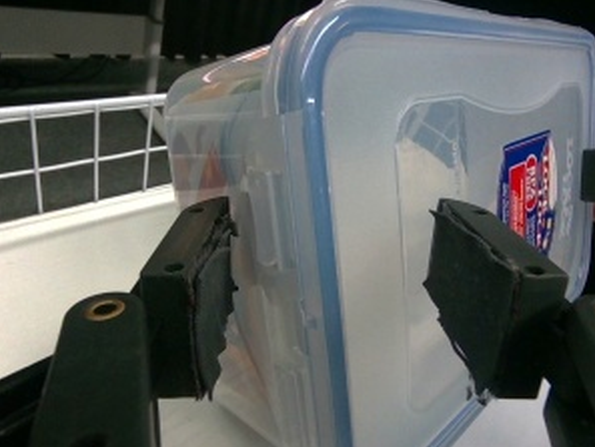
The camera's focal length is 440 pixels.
The camera depth at the container seen at [369, 179] is 101 mm.
Straight-line distance, the spot at pixel [487, 29] to the container seen at [369, 179]: 85 mm.
When the spot at pixel [67, 397] and the spot at pixel [487, 29] are compared by camera distance, the farther is the spot at pixel [487, 29].
